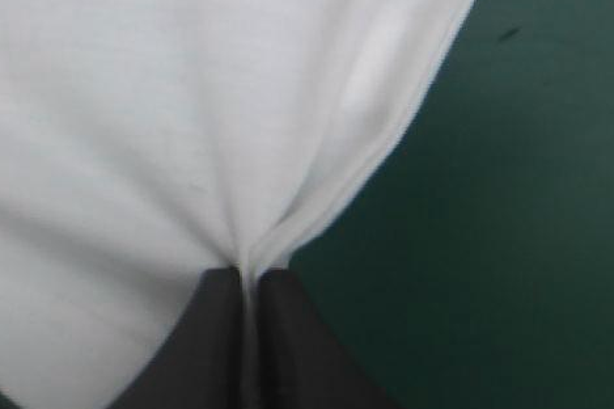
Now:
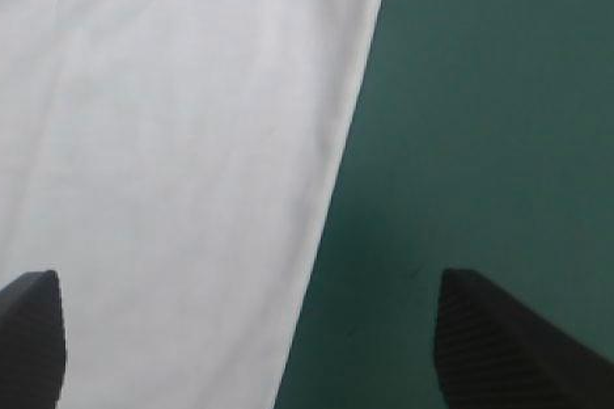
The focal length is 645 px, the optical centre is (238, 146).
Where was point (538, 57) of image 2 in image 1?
out of view
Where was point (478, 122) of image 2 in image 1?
out of view
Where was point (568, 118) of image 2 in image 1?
out of view
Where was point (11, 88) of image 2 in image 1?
out of view
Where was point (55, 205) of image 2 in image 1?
out of view
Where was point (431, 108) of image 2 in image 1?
out of view
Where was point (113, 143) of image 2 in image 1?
out of view
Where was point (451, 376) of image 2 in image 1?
on the gripper
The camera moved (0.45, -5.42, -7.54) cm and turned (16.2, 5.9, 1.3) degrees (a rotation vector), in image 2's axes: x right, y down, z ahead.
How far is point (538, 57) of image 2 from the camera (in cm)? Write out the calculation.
In image 1: out of view, so can't triangulate
Depth by eye ≈ 25.7 cm
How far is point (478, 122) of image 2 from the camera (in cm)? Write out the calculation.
In image 1: out of view, so can't triangulate
Depth by eye ≈ 25.9 cm
